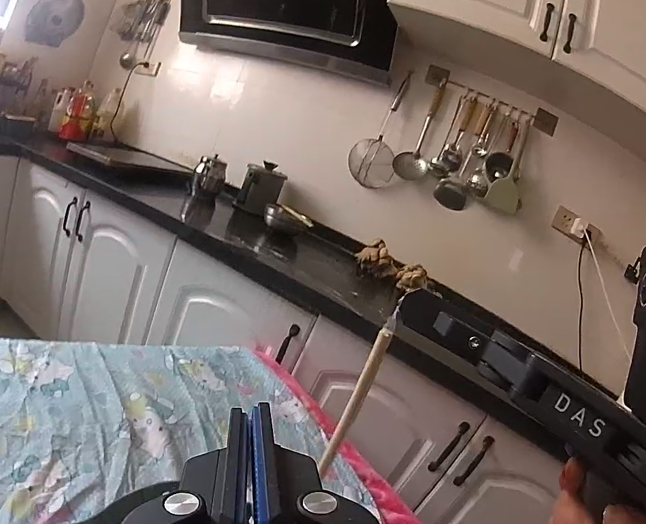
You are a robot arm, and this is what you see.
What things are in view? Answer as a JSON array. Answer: ["cabinets", "countertop", "range hood", "hanging utensils", "wire strainer", "kettle", "pot", "metal bowl", "bottles", "ginger-like roots", "patterned cloth", "wall socket", "cables", "wooden stick", "grippers", "hand"]
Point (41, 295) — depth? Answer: Estimated at 1.20 metres.
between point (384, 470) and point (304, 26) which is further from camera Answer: Point (304, 26) lies farther out.
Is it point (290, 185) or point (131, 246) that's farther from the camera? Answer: I'd go with point (290, 185).
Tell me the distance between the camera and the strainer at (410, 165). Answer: That's 1.28 metres.
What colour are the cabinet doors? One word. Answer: White
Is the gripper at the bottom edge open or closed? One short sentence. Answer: The gripper is closed.
